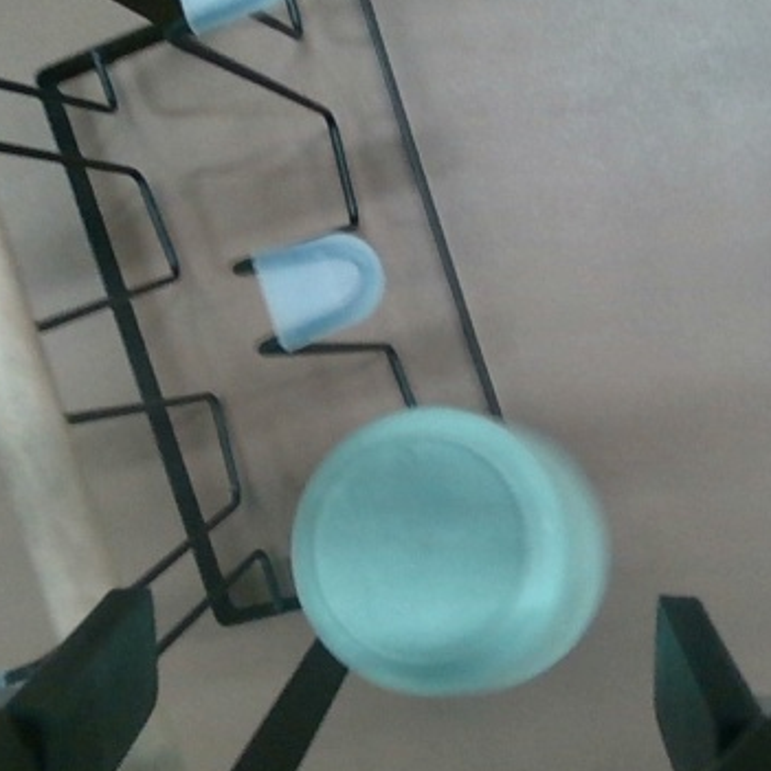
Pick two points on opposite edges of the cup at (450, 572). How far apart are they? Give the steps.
Physical size ≈ 7.4 cm
Edges: (450, 407), (450, 695)
Size in the image = 695 - 407 = 288 px
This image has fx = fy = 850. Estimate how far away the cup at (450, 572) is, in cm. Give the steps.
Depth = focal length × physical size / size in the image = 850 × 7.4 / 288 = 21.8 cm
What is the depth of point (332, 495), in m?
0.224
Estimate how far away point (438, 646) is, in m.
0.219
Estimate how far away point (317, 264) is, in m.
0.184
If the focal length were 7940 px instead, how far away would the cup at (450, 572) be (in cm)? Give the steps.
Depth = focal length × physical size / size in the image = 7940 × 7.4 / 288 = 204.0 cm
